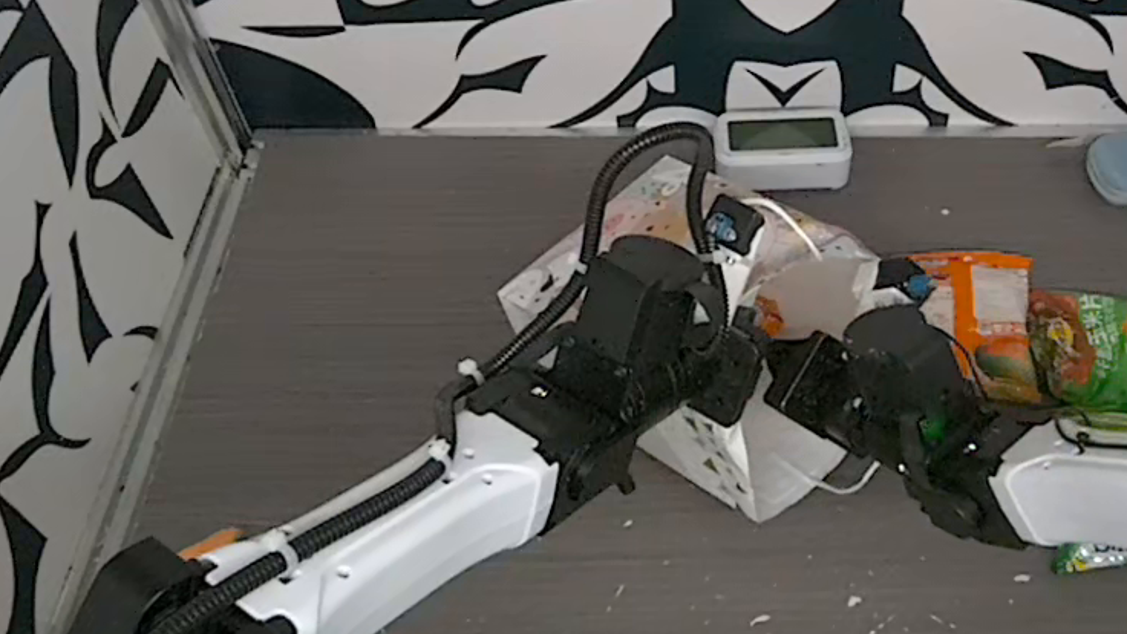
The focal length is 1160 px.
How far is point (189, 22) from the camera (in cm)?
114.5
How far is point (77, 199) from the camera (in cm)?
100.4
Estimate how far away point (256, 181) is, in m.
1.216
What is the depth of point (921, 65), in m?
1.227
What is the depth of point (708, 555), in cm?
93.7
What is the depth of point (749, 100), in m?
1.250
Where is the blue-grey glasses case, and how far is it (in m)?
(1126, 166), 1.175 m
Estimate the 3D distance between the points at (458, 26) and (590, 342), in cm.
62.3
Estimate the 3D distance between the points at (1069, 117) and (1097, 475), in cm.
72.5
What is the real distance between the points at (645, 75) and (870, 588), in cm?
58.8
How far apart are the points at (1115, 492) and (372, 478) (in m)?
0.375
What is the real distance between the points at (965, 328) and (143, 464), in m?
0.746
